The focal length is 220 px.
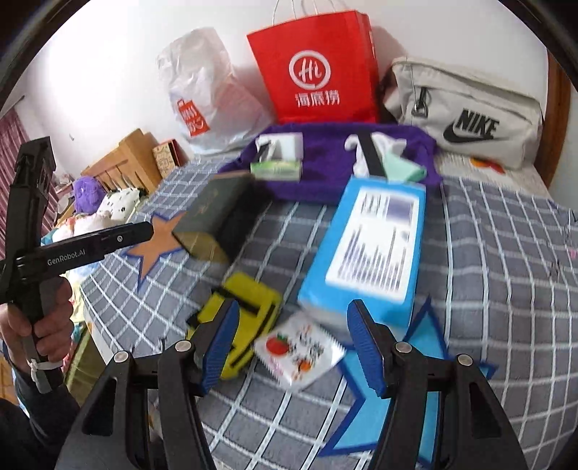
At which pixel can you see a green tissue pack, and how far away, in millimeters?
(276, 170), 309 millimeters

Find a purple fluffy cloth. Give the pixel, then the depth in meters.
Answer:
(325, 170), 0.351 meters

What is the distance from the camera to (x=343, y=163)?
0.354 m

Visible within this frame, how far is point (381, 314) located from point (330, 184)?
0.608ft

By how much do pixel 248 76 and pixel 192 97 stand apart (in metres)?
0.197

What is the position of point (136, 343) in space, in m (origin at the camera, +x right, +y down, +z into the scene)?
(-0.217, 0.134, 0.229)

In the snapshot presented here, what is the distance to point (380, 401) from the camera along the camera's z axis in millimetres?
143

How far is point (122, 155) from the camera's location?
2.622 ft

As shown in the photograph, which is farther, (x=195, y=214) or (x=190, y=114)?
(x=190, y=114)

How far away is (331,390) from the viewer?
0.161 meters

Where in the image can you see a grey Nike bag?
[466,112]

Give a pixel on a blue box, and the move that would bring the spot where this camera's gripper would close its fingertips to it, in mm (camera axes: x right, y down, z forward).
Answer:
[369,246], offset (62, -36, 49)

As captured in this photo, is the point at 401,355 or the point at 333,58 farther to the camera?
the point at 333,58

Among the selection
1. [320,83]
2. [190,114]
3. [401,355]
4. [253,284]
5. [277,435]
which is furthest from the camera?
[190,114]

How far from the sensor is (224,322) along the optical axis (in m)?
0.092

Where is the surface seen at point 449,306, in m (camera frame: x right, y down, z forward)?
(0.155, 0.060, 0.175)

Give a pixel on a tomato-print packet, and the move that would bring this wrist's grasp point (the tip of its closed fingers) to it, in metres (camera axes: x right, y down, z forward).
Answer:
(300, 351), offset (0.005, 0.058, 0.055)

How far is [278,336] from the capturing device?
195 millimetres

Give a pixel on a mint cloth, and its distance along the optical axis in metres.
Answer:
[403,170], 0.255 metres

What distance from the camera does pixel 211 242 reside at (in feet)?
0.811

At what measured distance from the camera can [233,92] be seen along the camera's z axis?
15.44 inches

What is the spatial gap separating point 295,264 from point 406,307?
0.141 meters

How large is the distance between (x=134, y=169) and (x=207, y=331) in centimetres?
111.9
